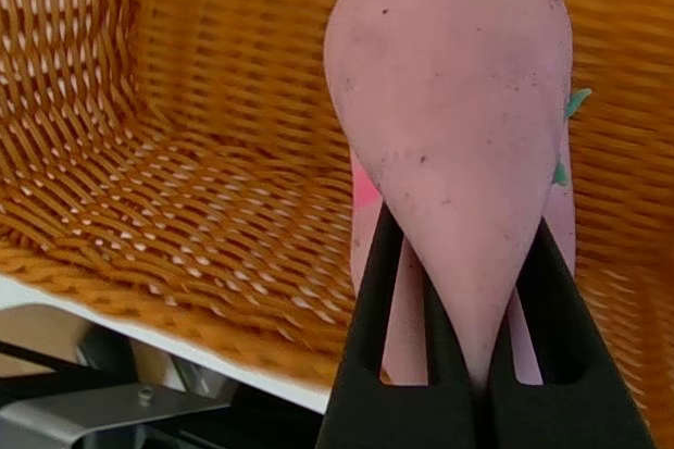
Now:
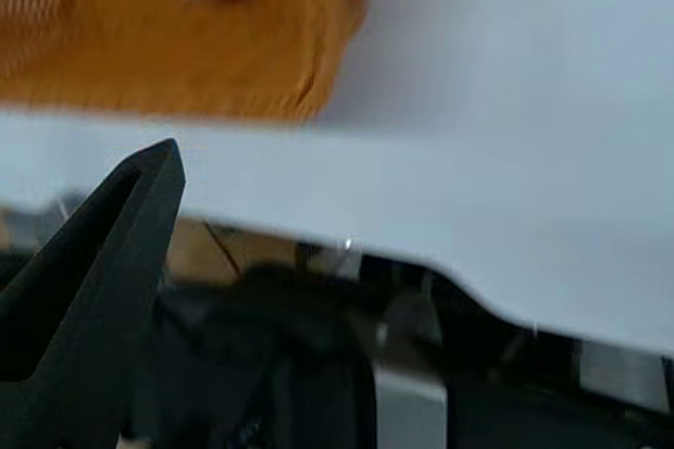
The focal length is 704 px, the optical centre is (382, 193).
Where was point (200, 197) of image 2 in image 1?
hidden
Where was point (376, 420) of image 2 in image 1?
out of view
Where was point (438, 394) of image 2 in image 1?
out of view
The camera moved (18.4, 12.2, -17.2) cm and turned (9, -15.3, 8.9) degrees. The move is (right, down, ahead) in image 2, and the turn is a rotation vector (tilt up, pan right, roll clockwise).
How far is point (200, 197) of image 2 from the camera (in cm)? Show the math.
Match in image 1: hidden, so can't triangulate
Estimated depth ≈ 50.9 cm
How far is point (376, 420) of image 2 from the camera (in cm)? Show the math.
Match in image 1: out of view, so can't triangulate
Estimated depth ≈ 48.9 cm
